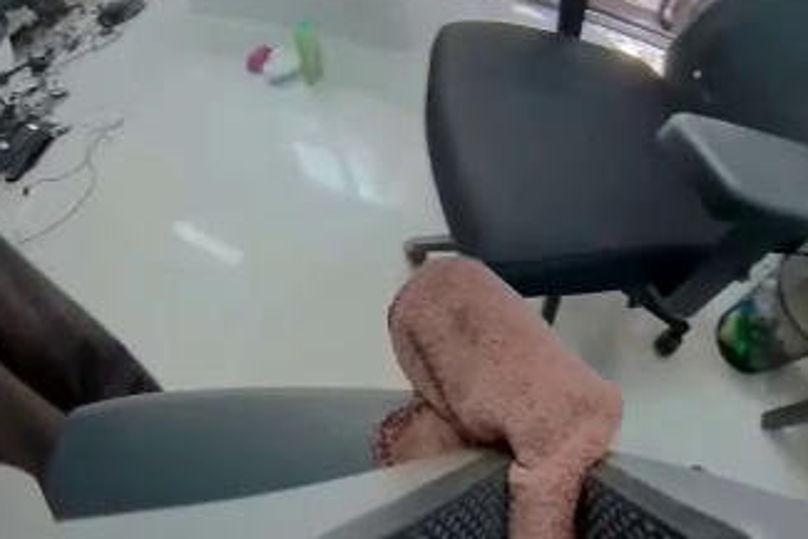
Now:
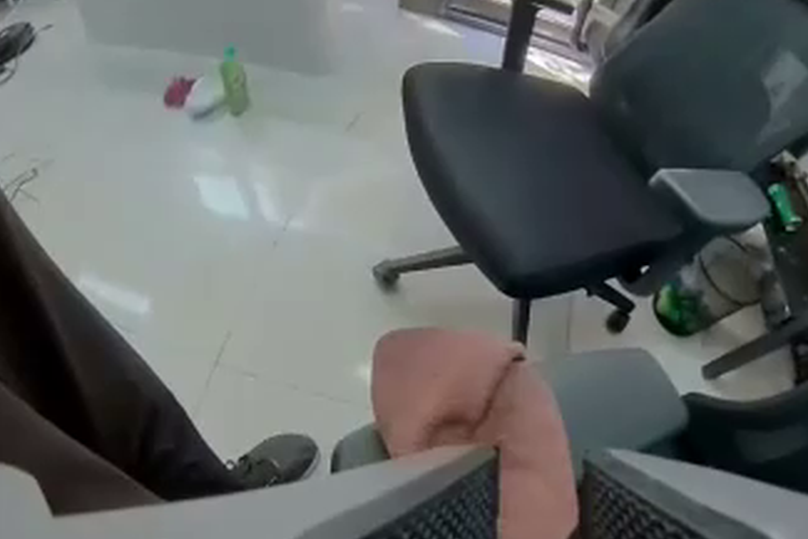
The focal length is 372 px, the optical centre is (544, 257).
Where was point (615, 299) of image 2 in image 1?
[662, 315]
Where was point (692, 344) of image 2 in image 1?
[756, 384]
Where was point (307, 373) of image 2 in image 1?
[320, 339]
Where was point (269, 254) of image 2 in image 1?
[313, 217]
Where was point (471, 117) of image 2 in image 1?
[502, 82]
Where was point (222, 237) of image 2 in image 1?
[273, 196]
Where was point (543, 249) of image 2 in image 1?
[545, 234]
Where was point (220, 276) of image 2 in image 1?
[262, 233]
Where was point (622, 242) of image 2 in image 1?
[650, 239]
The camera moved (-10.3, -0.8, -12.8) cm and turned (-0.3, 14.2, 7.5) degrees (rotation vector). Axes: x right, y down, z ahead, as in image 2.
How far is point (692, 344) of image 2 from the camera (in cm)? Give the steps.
In image 1: (756, 384)
Lens distortion: too large to triangulate
Depth by eye ≈ 113.6 cm
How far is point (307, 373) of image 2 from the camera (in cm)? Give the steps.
In image 1: (320, 339)
Lens distortion: too large to triangulate
Depth by eye ≈ 73.3 cm
